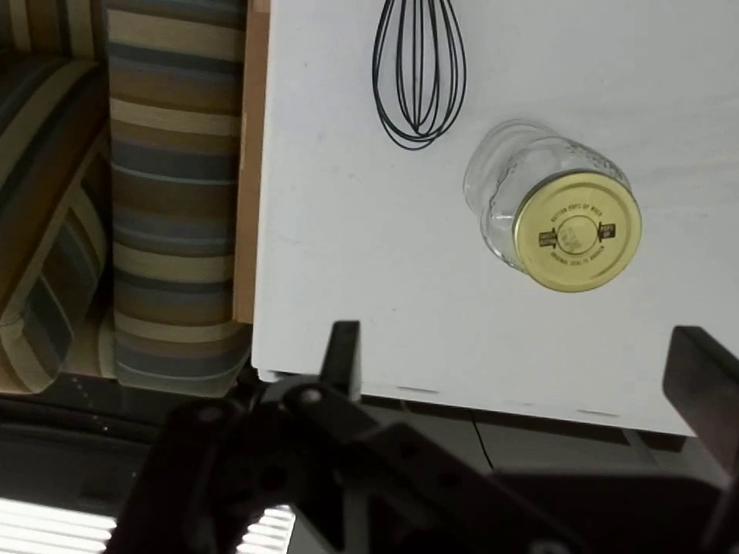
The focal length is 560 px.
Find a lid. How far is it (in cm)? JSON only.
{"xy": [579, 221], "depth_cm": 29.8}
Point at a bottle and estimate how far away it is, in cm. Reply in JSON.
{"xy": [548, 193], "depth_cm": 29.4}
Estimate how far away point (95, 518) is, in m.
0.85
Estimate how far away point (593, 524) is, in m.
0.08
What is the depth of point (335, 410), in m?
0.11
